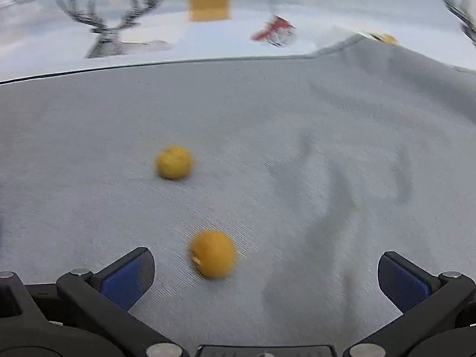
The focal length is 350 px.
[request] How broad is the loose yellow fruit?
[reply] 2.6 cm.
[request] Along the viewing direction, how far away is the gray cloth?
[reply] 25.8 cm.
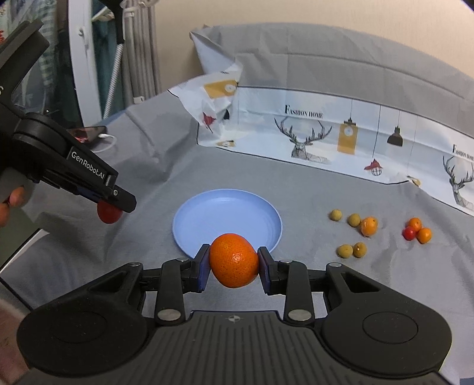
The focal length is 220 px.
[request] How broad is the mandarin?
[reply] 2.7 cm.
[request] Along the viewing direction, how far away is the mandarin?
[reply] 11.5 cm.
